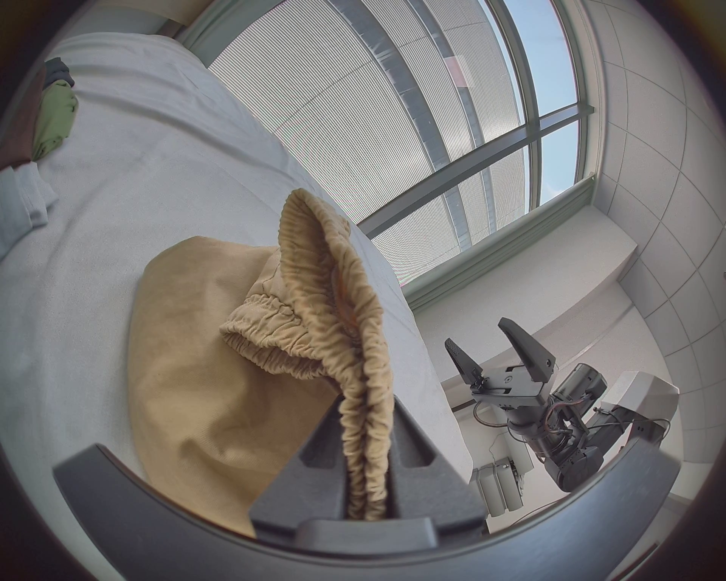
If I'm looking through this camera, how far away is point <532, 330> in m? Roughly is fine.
1.4 m.

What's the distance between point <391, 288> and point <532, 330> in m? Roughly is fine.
1.4 m.

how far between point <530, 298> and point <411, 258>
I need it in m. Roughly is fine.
1.2 m.

